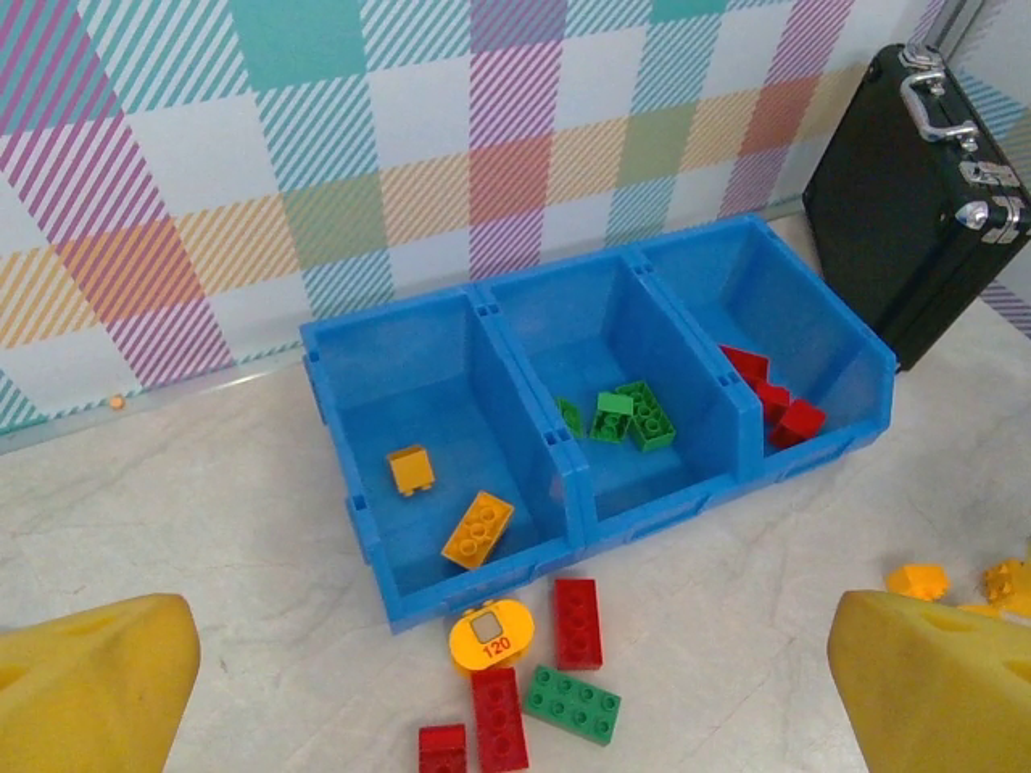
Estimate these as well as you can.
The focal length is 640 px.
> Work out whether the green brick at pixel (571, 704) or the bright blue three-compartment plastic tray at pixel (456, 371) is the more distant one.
The bright blue three-compartment plastic tray is further away.
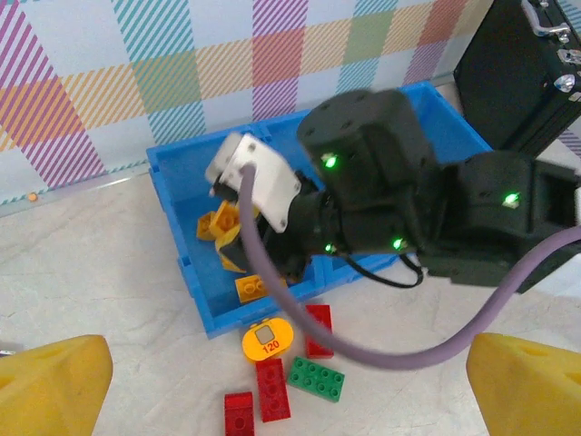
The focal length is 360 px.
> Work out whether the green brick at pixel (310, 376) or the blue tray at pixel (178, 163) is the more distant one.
The blue tray is further away.
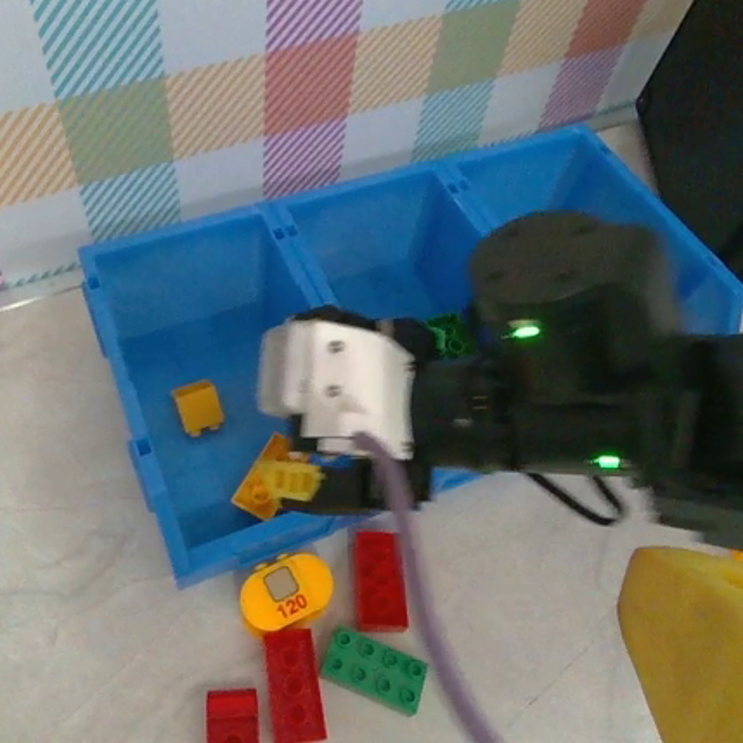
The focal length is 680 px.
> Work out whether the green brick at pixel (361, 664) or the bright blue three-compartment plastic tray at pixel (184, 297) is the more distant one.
The bright blue three-compartment plastic tray is further away.
